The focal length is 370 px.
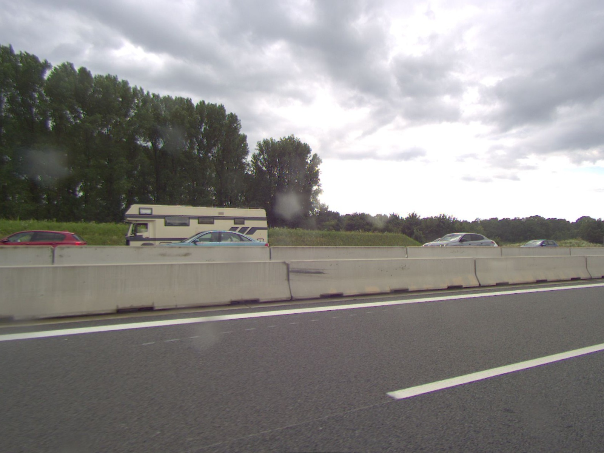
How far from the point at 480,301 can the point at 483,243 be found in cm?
1422

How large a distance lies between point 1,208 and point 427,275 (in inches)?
3686

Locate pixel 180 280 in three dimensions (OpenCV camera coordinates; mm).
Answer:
(-2314, 990, 7239)

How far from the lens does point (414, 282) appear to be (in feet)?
31.6

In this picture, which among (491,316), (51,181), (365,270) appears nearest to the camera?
(491,316)

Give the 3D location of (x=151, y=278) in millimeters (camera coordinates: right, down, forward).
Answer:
(-2763, 926, 7013)

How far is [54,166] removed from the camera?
8227 cm

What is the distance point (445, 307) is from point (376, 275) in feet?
7.45

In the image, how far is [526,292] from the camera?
30.6 feet

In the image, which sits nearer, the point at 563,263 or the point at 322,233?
the point at 563,263

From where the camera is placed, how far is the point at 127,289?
6.82 meters

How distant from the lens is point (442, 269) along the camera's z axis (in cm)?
1025

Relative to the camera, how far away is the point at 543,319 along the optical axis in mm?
6223

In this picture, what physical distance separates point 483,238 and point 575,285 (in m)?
10.5

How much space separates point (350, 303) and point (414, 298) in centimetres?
172

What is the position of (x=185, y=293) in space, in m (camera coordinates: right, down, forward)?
(-2.22, 1.23, 7.23)

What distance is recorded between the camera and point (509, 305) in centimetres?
755

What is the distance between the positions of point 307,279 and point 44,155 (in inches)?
3449

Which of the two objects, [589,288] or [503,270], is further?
[503,270]

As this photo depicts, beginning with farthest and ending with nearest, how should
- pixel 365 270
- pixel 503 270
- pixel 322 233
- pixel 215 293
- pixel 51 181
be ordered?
pixel 51 181
pixel 322 233
pixel 503 270
pixel 365 270
pixel 215 293

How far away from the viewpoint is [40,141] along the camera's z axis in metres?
78.2

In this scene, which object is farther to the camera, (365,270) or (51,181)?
(51,181)

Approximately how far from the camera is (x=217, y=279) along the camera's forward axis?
24.8 ft
